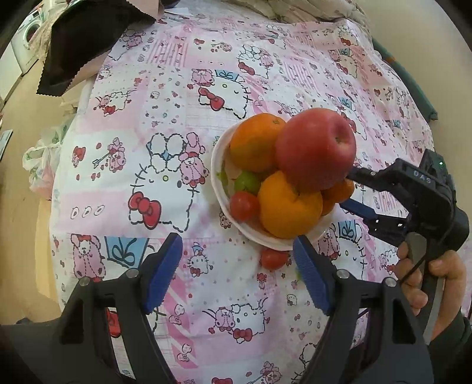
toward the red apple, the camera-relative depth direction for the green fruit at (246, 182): closer
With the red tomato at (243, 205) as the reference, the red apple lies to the right in the picture.
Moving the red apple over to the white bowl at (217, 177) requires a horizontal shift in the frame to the left.
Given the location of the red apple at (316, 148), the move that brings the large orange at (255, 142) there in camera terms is 4.4 cm right, 1.9 cm down and 6.1 cm back.
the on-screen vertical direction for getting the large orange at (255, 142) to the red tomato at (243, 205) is down
